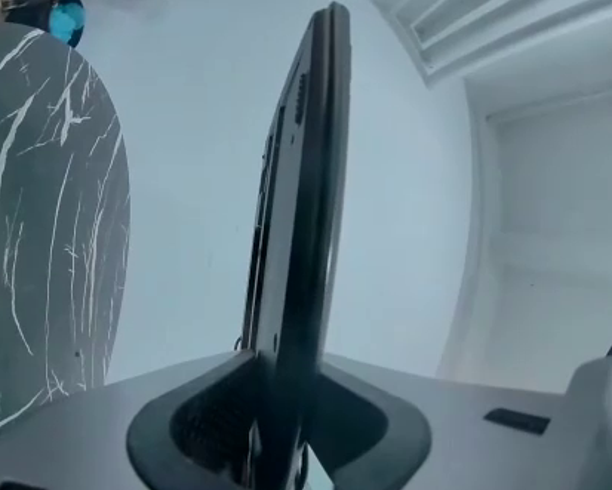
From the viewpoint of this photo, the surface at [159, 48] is 0.57 meters away.
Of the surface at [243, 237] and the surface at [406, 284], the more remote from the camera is the surface at [406, 284].
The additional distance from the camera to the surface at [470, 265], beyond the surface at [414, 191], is 0.31 meters.
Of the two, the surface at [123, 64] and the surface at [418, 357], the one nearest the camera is the surface at [123, 64].
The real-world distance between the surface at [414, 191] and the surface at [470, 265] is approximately 0.79 meters.
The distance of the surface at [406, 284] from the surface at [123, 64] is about 1.58 meters.
